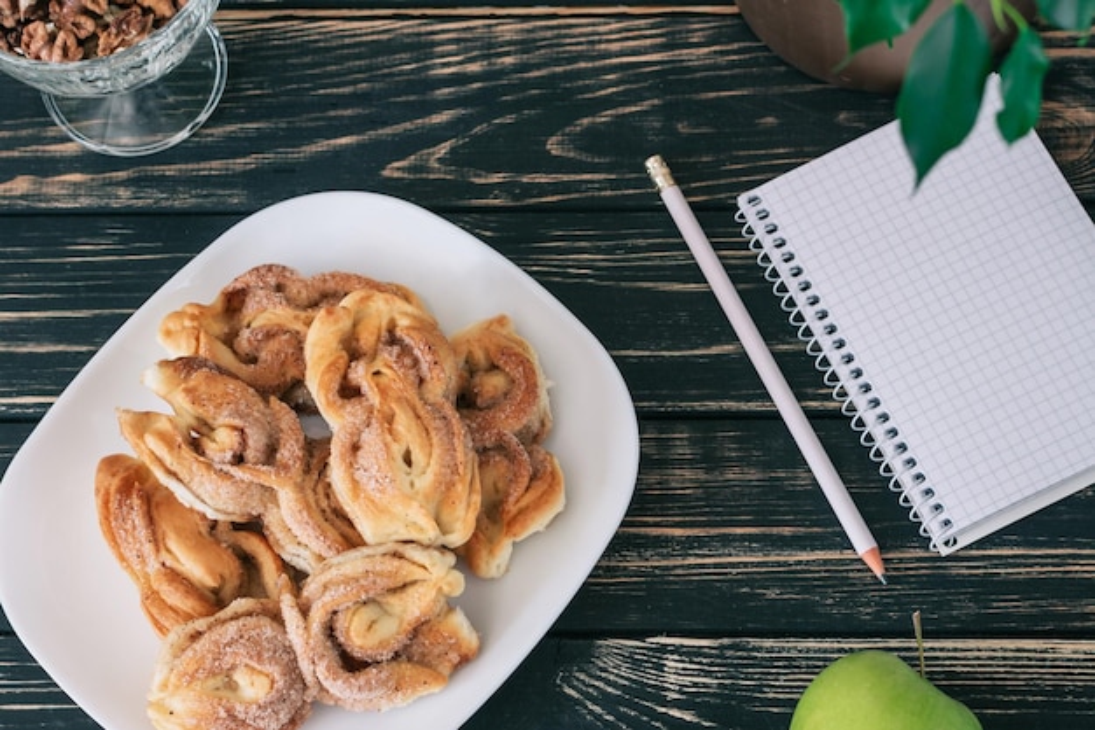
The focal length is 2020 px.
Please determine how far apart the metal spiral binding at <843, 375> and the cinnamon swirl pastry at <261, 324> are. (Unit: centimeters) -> 23.9cm
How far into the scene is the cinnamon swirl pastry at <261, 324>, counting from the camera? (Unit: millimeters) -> 789mm
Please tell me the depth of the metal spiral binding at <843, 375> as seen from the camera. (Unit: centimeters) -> 83.3cm
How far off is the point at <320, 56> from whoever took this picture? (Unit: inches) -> 34.9in
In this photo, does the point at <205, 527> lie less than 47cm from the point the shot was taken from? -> no
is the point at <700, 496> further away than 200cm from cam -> no
